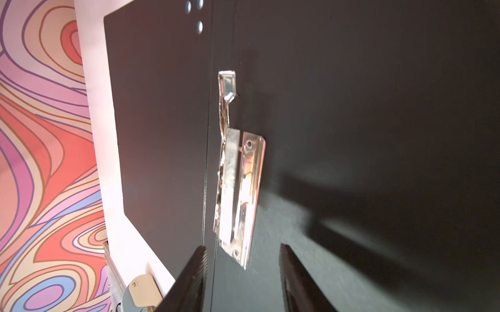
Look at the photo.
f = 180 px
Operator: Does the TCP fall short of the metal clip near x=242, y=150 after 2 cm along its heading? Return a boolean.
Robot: True
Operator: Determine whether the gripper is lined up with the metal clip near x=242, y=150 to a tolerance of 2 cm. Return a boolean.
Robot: False
